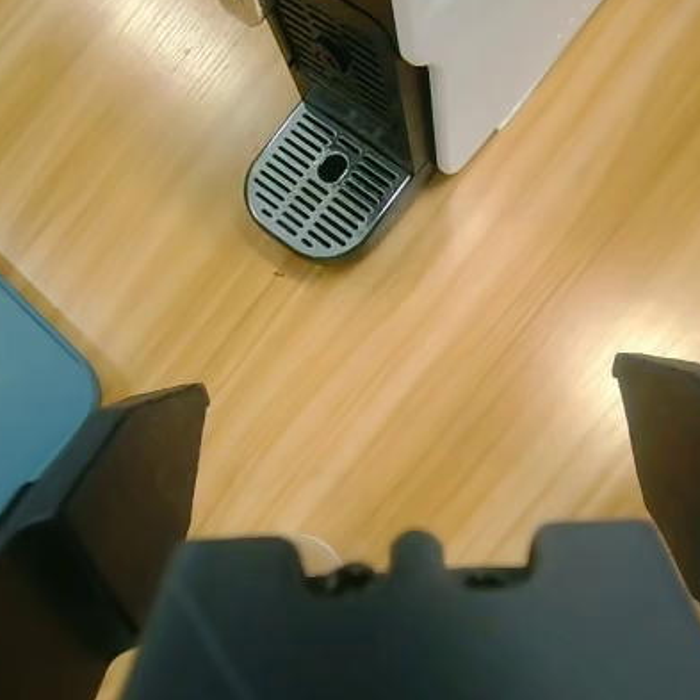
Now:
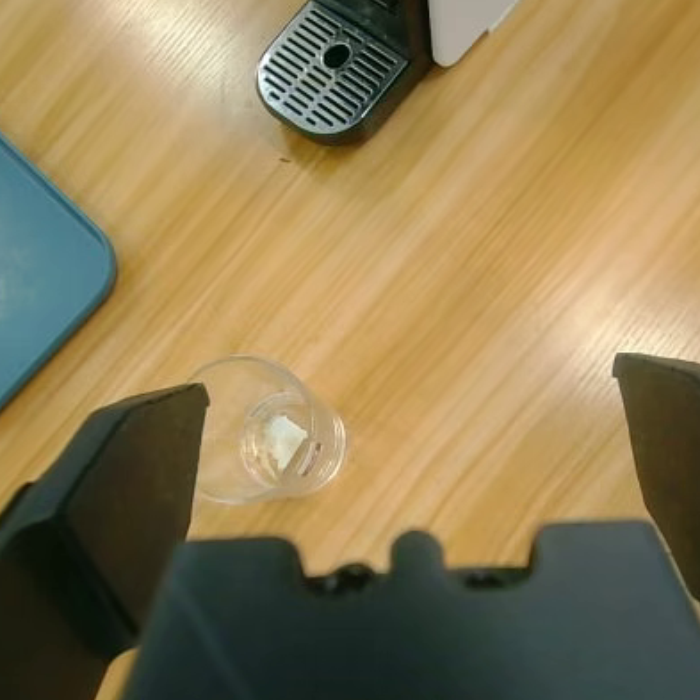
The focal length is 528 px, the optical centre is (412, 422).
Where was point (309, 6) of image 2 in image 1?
[300, 108]
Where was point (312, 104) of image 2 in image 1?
[308, 223]
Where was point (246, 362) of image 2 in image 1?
[242, 500]
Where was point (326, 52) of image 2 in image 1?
[321, 163]
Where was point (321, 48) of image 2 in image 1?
[315, 159]
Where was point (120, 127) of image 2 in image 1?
[98, 235]
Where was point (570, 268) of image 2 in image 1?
[590, 398]
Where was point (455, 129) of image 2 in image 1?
[462, 241]
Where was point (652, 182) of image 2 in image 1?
[678, 303]
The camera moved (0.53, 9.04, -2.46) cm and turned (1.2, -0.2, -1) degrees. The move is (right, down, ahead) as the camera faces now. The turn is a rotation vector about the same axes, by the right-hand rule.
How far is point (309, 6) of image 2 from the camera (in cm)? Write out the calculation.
Match in image 1: (300, 108)
Lens distortion: small
With the camera's turn undone = (300, 108) rotated by (-1.2, 0.2, 1) degrees = (309, 121)
Shift in y = 121 − 6 = 115 px
Pixels from centre = 121 − 422 = -301 px
Depth = (focal length × move down − pixels from centre × move ahead) / shift = (528 × 9.04 − (-301) × (-2.46)) / 115 = (4773.12 − 740.46) / 115 = 4032.66 / 115 = 35.1 cm
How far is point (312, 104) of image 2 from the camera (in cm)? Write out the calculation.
Match in image 1: (308, 223)
Lens distortion: small
With the camera's turn undone = (308, 223) rotated by (-1.2, 0.2, 1) degrees = (314, 234)
Shift in y = 234 − 104 = 130 px
Pixels from centre = 234 − 422 = -188 px
Depth = (focal length × move down − pixels from centre × move ahead) / shift = (528 × 9.04 − (-188) × (-2.46)) / 130 = (4773.12 − 462.48) / 130 = 4310.64 / 130 = 33.2 cm
